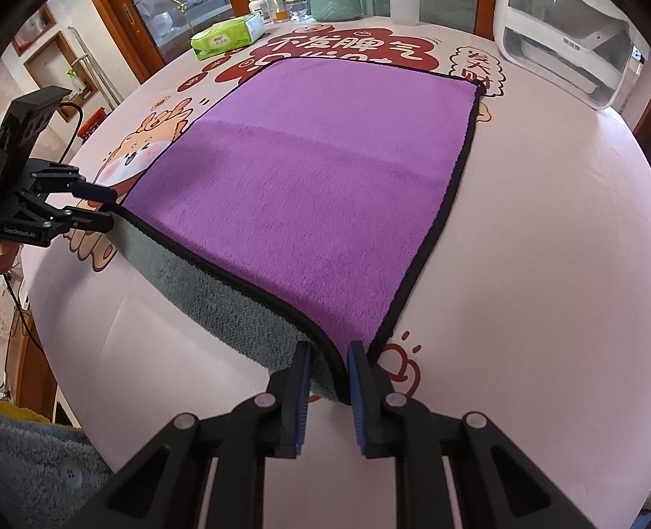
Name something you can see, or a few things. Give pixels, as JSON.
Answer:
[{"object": "bottle", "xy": [403, 0]}, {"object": "white appliance", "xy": [575, 50]}]

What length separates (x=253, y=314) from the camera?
0.437ft

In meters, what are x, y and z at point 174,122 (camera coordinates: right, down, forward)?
(-0.206, -0.197, 0.283)

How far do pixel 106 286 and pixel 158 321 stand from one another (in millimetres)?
91

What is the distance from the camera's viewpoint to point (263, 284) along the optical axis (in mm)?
159

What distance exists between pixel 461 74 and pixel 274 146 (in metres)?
0.27

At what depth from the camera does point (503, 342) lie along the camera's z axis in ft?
0.42

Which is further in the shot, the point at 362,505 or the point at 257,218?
the point at 257,218

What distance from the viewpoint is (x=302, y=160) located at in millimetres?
199

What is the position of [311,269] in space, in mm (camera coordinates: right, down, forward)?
(-9, 3, 159)

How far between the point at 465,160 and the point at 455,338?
0.458 feet

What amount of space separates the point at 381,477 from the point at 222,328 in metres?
0.12

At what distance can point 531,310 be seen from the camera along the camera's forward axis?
0.13 metres

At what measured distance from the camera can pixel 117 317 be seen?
171mm

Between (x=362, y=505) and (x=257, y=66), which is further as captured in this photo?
(x=257, y=66)

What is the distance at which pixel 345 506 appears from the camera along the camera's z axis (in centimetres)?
10.2

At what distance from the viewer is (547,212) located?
15.6 centimetres

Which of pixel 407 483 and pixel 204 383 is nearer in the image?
pixel 407 483
